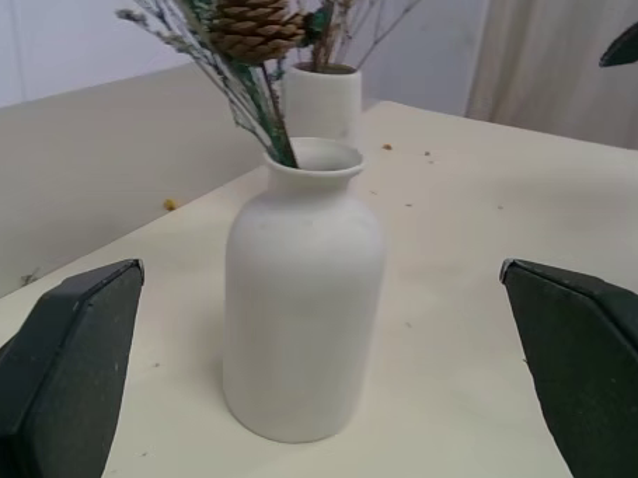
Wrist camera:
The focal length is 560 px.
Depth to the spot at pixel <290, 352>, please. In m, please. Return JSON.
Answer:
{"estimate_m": 0.253}
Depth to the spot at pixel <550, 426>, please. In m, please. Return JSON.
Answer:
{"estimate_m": 0.091}
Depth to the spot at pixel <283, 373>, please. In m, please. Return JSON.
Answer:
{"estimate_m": 0.259}
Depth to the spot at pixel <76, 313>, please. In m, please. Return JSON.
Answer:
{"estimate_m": 0.072}
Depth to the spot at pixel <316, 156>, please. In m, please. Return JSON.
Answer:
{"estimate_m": 0.263}
